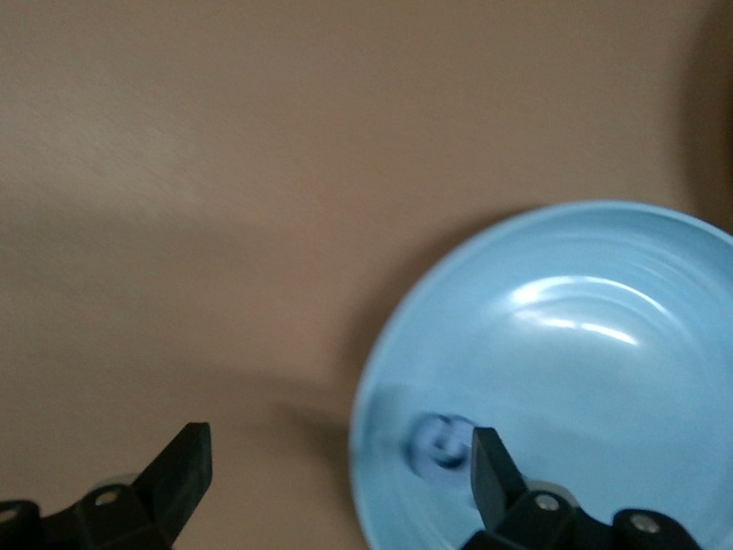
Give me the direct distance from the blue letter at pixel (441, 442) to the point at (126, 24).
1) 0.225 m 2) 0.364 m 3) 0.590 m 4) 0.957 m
1
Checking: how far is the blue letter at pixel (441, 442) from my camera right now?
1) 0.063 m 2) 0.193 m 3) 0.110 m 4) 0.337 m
2
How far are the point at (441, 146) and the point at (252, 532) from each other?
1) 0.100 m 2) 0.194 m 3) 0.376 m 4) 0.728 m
2
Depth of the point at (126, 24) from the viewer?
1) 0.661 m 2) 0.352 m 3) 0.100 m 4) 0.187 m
4
